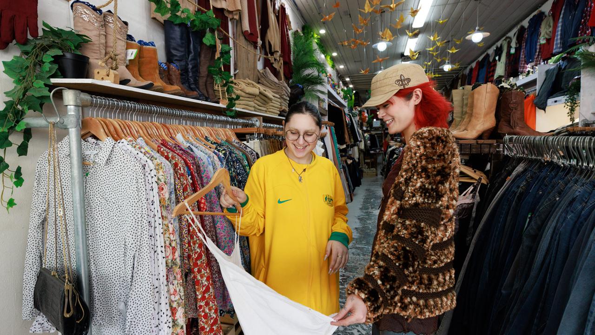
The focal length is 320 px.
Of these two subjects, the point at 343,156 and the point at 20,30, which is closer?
the point at 20,30

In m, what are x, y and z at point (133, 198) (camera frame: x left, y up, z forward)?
(0.71, -0.14, 1.36)

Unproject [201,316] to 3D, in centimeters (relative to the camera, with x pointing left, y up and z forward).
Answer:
(47, -73, 155)

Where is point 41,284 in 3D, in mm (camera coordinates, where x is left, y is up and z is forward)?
(1065, -487, 1314)

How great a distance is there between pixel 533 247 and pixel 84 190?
1.89m

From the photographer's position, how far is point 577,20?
5641 millimetres

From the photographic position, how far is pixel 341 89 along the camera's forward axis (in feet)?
33.3

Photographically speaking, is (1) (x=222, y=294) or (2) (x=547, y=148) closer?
(2) (x=547, y=148)

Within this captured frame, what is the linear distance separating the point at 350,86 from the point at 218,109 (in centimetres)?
1417

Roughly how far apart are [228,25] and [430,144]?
307 cm

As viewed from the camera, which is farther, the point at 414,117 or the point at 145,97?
the point at 145,97

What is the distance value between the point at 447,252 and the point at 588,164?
2.19 ft

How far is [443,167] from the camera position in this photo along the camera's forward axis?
1011 mm

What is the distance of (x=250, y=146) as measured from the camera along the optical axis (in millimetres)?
2762

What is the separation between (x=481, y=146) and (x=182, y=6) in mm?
2462

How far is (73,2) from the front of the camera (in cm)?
165

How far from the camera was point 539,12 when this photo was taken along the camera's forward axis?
714 centimetres

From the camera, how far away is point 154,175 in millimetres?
1393

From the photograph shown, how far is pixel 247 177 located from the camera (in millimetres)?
2260

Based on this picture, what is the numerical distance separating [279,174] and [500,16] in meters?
8.59

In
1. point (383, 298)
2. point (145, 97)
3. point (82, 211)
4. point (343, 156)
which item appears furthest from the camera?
point (343, 156)

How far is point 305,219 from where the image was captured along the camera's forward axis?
169 cm

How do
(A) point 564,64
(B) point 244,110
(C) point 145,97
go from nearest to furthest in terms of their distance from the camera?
(C) point 145,97 → (B) point 244,110 → (A) point 564,64
